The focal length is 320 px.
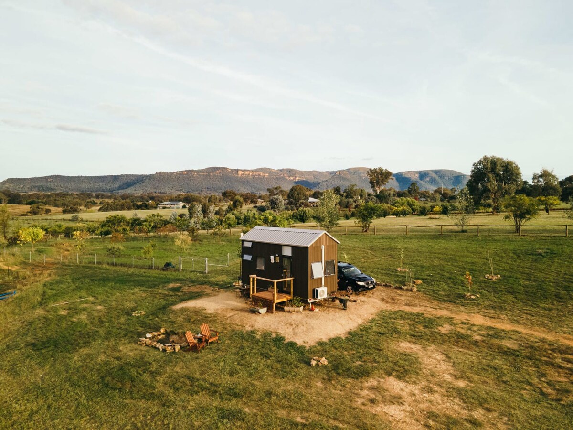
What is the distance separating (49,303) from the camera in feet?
63.4

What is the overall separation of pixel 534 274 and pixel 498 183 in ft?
176

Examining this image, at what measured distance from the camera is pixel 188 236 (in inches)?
1802

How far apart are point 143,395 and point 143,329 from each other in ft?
19.0

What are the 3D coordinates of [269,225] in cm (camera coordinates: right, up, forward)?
(-267, -157, 4866)

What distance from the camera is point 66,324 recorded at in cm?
1597

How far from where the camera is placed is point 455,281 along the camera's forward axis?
2280 cm

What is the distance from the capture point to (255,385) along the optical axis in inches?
414

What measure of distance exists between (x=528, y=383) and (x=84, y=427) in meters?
13.8

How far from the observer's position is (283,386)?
1054 centimetres

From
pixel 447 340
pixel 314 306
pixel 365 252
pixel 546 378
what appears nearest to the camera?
pixel 546 378

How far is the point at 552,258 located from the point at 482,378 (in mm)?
19925

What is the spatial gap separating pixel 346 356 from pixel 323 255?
678cm

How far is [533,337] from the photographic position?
14.2 m

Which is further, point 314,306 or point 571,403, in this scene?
point 314,306

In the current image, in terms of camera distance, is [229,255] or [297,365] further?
[229,255]

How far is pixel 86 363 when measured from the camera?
12.0 meters

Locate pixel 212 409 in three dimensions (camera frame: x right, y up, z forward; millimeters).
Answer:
(-2142, -5649, 9234)

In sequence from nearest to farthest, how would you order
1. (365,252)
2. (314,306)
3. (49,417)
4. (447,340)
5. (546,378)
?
(49,417)
(546,378)
(447,340)
(314,306)
(365,252)

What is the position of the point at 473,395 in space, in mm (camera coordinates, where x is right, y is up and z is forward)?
(5901, -5691, 10016)

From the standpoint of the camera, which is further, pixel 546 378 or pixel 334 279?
pixel 334 279

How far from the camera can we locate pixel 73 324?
52.2ft

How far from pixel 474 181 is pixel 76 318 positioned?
253ft
